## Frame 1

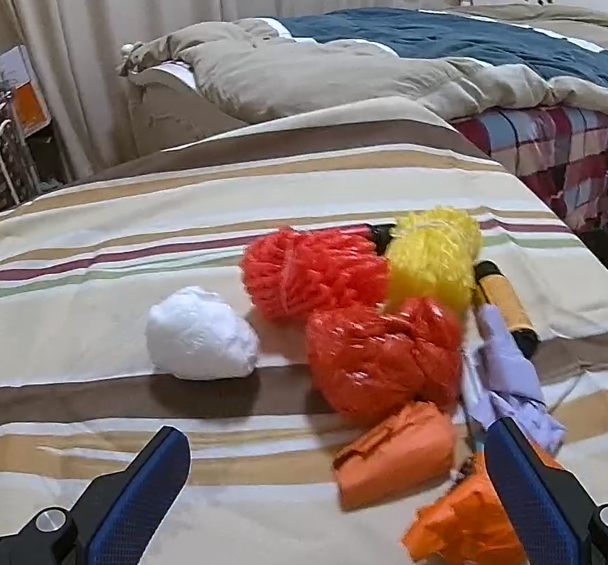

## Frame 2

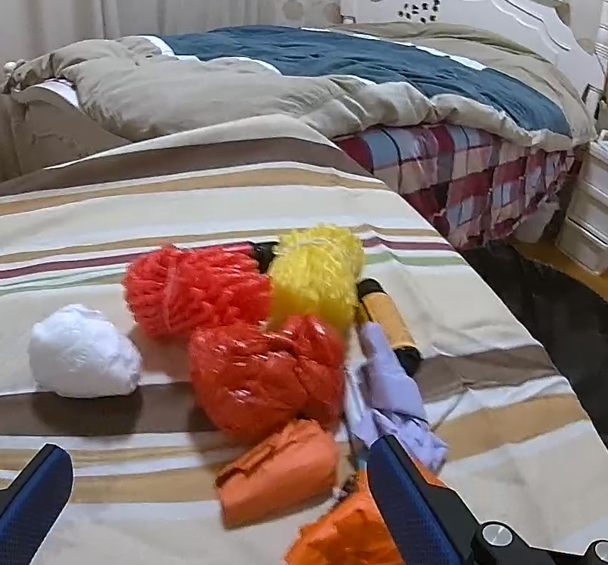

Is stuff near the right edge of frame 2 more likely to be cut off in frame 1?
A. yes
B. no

A. yes

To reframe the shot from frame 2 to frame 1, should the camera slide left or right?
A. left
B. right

A. left

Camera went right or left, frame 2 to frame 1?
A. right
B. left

B. left

